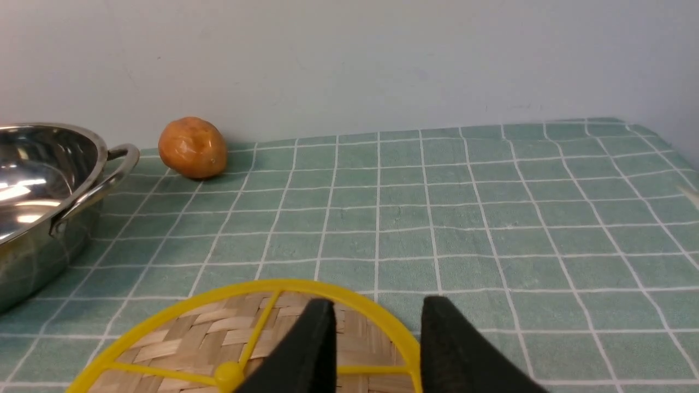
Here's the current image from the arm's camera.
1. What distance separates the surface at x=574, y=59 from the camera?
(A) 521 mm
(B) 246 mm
A
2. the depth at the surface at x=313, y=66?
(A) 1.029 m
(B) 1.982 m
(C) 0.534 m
C
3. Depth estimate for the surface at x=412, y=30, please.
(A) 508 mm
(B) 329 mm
A
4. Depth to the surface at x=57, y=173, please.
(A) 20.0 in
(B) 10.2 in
A
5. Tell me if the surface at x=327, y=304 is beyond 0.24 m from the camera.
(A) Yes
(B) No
B
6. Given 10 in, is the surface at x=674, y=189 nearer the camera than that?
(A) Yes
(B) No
B
